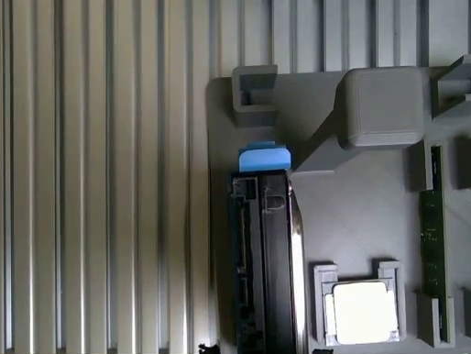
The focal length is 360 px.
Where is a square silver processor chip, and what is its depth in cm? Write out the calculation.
Position in the image: (361, 307)
Edge pixels: (325, 314), (396, 310)
Apparent size = √((396 - 325)² + (314 - 310)²) = 71 px
Physical size ≈ 5.0 cm
Distance from the camera = focal length · physical size / apparent size = 360 · 5.0 / 71 = 25.4 cm
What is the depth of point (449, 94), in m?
0.256
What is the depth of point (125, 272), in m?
0.278
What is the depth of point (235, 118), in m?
0.249
